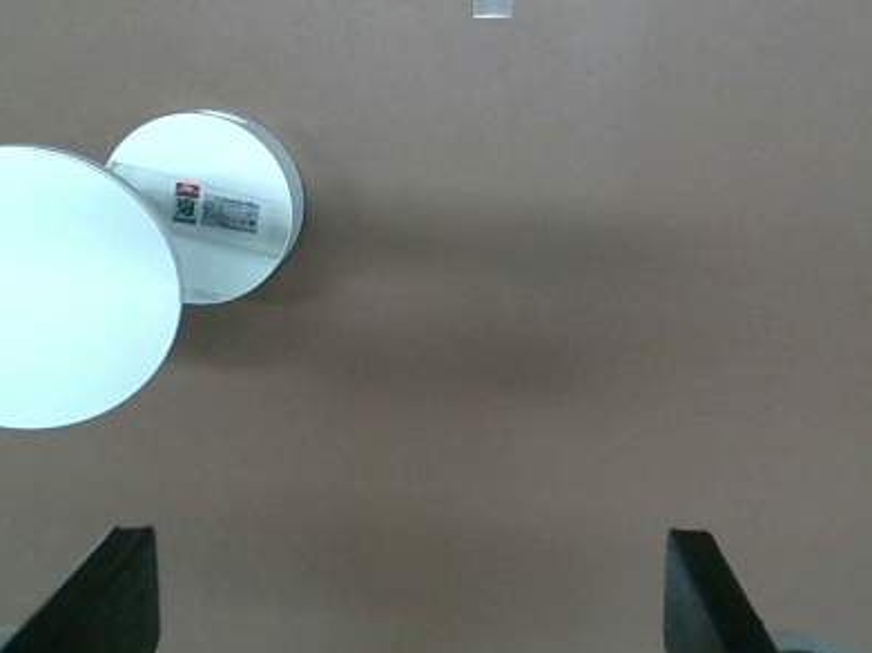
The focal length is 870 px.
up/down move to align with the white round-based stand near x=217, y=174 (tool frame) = Up: 6.0 centimeters
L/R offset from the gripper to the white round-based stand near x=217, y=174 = Left: 14.1 centimeters
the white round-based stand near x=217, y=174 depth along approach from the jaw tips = 36.0 centimeters
